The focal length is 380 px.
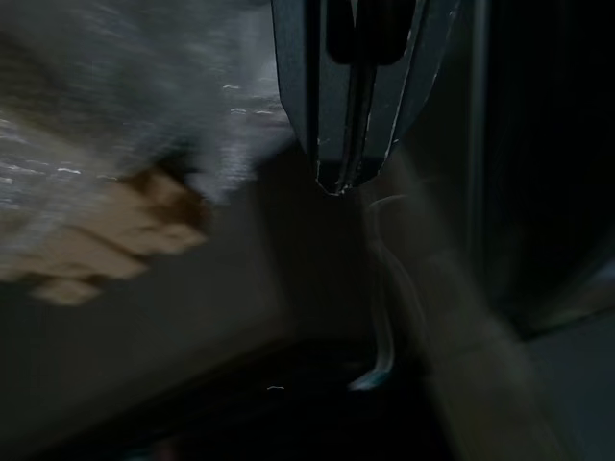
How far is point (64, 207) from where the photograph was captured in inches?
14.80

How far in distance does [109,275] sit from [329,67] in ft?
2.022

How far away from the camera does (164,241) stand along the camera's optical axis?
545 millimetres

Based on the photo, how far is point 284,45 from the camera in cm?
7.1

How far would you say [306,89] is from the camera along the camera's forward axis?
0.074m

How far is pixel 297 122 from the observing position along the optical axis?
8.2 centimetres

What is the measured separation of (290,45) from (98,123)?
1.162 feet

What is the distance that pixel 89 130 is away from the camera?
35.3cm

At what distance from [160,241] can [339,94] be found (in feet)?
1.697

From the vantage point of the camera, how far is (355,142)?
0.082 meters

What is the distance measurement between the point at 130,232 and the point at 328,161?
0.486 metres

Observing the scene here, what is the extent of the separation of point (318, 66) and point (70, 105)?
1.180 feet

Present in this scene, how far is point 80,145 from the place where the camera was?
351 mm

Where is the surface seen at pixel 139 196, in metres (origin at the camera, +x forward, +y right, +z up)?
(0.449, -0.197, 0.048)

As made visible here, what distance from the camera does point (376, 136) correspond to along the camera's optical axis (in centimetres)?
8.1

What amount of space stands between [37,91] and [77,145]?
0.169 ft

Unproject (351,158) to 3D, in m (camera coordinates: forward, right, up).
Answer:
(0.087, 0.010, 0.018)

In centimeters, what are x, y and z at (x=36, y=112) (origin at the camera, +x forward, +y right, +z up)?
(32.6, -23.2, 10.7)
